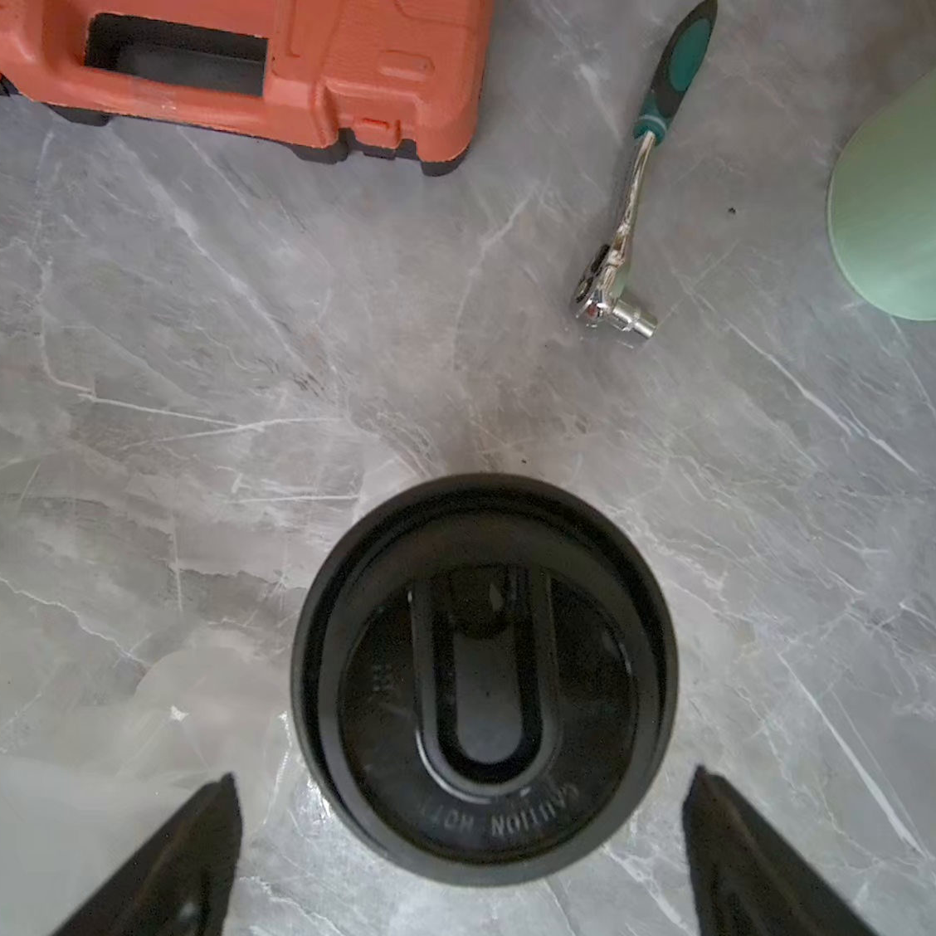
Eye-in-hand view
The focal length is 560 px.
sideways offset of the orange toolbox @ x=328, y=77 from fingertips ... Left by 5.2 cm
sideways offset of the green handle from fingertips ... Right by 11.0 cm
sideways offset of the black domed lid from fingertips ... Right by 0.6 cm
Image vertical correction to aim the fingers at the orange toolbox ... Up
camera depth of the black domed lid ... 11.4 cm
